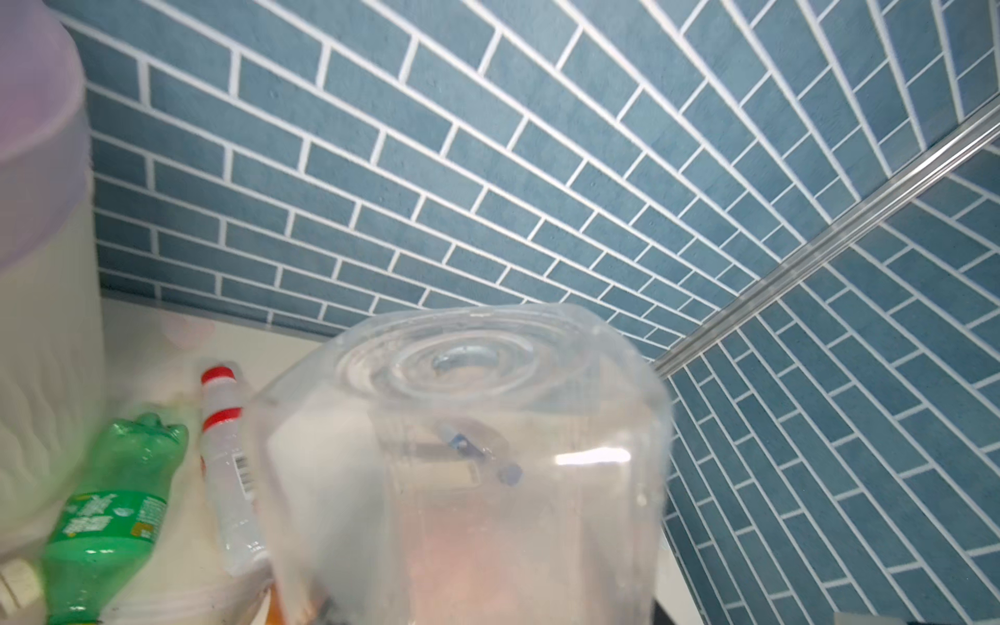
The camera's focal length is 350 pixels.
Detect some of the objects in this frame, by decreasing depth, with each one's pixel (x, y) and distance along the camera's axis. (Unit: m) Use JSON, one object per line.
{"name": "clear bottle with red cap", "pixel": [228, 480], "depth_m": 0.322}
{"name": "green plastic bottle", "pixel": [108, 529], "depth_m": 0.256}

